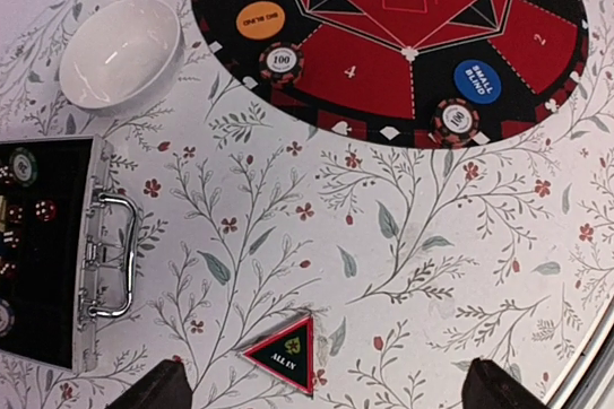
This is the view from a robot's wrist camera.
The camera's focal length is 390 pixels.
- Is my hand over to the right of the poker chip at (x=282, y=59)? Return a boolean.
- true
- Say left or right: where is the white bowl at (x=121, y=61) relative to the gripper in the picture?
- left
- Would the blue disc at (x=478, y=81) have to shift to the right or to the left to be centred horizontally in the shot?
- left
